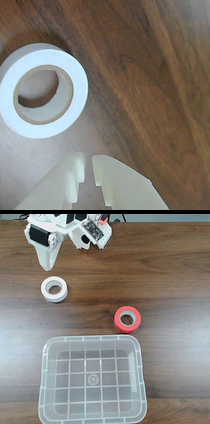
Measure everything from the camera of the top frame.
1. How long would a straight line from the surface at (54, 96) to the surface at (79, 104) be, in m? Return JSON.
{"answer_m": 0.045}
2. Depth of the surface at (79, 104) from the viewer, in m? Return JSON.
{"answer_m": 0.165}
3. How far away from the viewer does the surface at (50, 131) sit, in m? Return JSON.
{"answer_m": 0.161}
4. What's the camera's distance to the surface at (54, 96), in m? Return JSON.
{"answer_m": 0.179}
5. Depth comparison between the surface at (74, 147) and the surface at (82, 93): which is farther? Return JSON.
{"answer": "surface at (74, 147)"}
